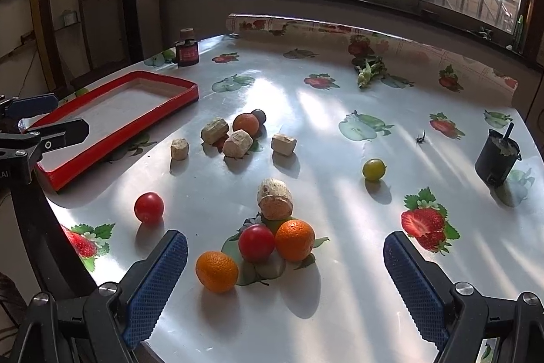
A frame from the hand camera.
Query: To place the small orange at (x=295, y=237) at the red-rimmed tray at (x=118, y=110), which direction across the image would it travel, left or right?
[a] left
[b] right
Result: a
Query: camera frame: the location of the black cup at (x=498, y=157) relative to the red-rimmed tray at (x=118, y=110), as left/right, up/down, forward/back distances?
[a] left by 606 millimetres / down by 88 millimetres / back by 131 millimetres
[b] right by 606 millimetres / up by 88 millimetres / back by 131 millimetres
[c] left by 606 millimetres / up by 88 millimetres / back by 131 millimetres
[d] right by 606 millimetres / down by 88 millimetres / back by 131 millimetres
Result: d
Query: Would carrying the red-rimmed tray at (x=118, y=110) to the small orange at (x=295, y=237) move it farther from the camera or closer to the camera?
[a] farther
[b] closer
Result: b
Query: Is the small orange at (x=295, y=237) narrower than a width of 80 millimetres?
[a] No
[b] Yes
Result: b
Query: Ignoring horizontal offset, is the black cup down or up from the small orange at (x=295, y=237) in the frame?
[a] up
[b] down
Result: a
